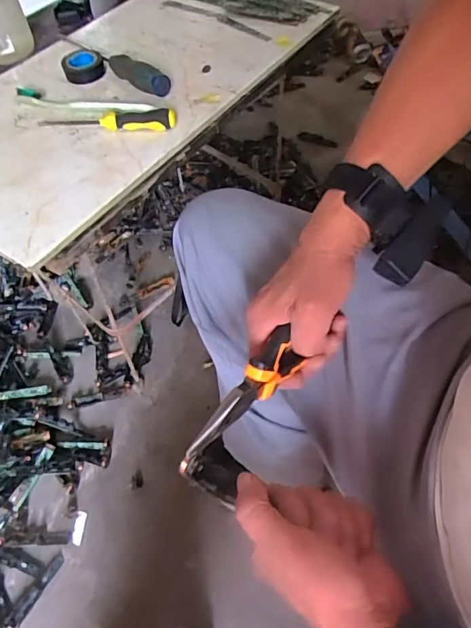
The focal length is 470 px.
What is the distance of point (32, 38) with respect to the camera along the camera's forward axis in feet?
2.120

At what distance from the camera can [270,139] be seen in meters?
1.063

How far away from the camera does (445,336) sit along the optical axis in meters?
0.374

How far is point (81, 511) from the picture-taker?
720 mm

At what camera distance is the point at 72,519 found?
714 millimetres

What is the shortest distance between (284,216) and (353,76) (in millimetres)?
889

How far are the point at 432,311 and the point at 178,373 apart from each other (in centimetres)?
53.9

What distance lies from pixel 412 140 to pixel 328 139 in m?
0.826

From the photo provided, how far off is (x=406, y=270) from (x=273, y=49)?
39.5 cm

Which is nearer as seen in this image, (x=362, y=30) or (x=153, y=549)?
(x=153, y=549)

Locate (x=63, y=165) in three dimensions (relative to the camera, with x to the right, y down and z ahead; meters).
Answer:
(-0.182, -0.158, 0.501)

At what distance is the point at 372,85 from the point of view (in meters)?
1.150

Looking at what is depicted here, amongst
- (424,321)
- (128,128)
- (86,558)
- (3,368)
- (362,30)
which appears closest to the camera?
(424,321)

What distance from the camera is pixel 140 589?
26.65 inches

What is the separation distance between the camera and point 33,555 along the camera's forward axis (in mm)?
688

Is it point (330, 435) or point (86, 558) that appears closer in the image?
point (330, 435)

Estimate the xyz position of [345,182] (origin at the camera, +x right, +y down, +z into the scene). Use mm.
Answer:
(78, -93, 334)

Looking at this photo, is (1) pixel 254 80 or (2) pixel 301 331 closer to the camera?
(2) pixel 301 331

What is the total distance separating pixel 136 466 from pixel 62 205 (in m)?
0.445

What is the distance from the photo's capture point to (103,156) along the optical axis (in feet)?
1.668

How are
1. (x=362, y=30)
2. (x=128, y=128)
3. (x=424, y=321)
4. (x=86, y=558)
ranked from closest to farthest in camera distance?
1. (x=424, y=321)
2. (x=128, y=128)
3. (x=86, y=558)
4. (x=362, y=30)

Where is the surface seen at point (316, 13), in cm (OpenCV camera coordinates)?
(10.7, -39.6, 62.4)

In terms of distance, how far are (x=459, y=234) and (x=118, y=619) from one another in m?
0.762
